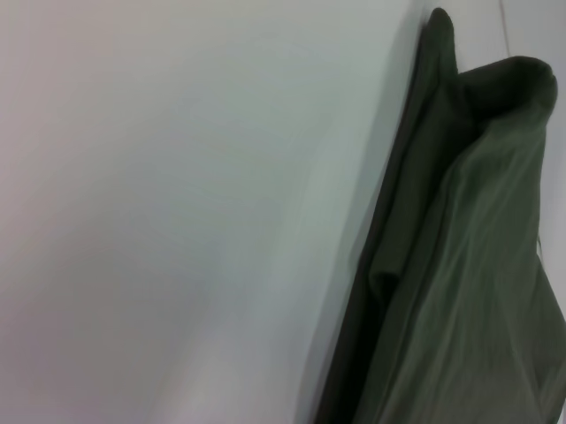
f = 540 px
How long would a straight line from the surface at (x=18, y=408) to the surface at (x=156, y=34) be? About 82 millimetres
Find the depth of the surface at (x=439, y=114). About 248 millimetres
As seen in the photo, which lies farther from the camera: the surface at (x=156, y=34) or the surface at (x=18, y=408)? The surface at (x=156, y=34)
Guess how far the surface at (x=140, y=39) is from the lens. About 119 millimetres
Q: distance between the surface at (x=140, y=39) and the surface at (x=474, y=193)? About 154 millimetres
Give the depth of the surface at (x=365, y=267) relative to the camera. About 216 millimetres
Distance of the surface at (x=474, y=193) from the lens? About 221 millimetres
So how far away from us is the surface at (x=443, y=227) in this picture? About 213 millimetres
